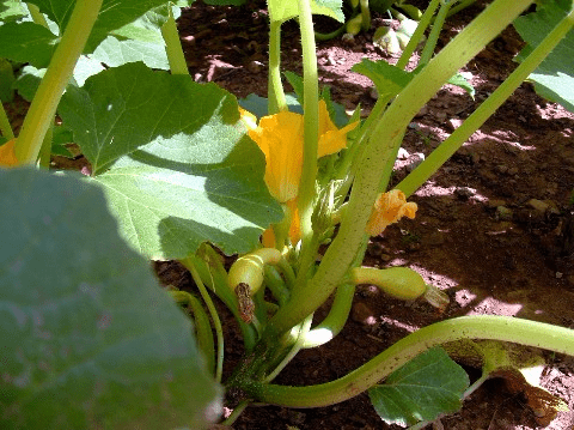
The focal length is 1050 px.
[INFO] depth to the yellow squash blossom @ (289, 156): 100.4 centimetres.
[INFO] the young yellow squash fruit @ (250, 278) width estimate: 3.0 centimetres.
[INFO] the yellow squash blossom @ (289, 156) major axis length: 12.8 centimetres.
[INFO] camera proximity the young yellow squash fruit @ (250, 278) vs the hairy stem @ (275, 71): The young yellow squash fruit.
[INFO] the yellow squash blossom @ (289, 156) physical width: 8.8 centimetres.
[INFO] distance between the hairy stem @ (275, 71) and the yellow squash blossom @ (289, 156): 10.7 centimetres.
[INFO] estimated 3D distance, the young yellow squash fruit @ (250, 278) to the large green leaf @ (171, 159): 13.4 centimetres.
